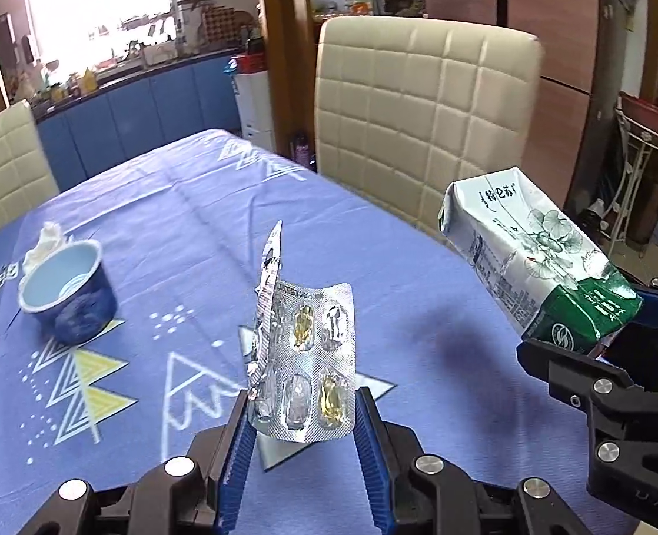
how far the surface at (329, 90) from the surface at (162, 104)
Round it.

around 102 inches

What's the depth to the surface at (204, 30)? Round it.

around 107 inches

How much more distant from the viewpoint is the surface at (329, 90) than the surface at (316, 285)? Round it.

around 12 inches

